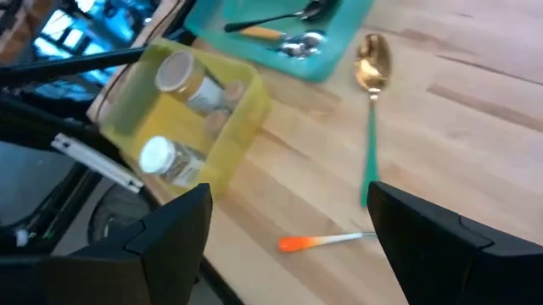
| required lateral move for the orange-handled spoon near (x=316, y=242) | right |
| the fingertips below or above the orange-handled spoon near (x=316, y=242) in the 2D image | above |
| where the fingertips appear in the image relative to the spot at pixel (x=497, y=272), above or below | above |
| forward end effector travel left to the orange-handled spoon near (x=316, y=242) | 0.155 meters |
